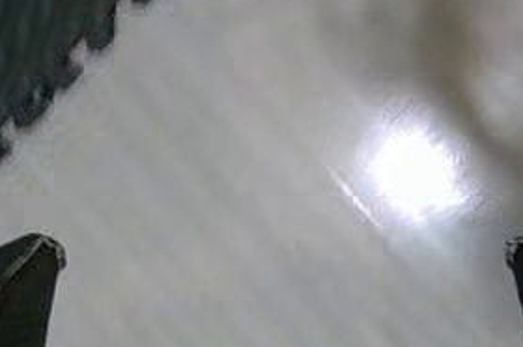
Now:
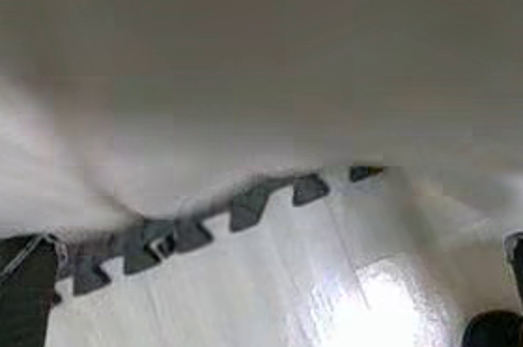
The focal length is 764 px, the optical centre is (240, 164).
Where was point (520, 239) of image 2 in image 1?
on the gripper
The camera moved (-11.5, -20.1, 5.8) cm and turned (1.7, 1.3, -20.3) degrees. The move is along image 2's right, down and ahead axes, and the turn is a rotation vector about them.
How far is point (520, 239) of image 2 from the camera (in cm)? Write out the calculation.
Match in image 1: it moves with the camera, so can't triangulate
Estimated depth: about 11.4 cm
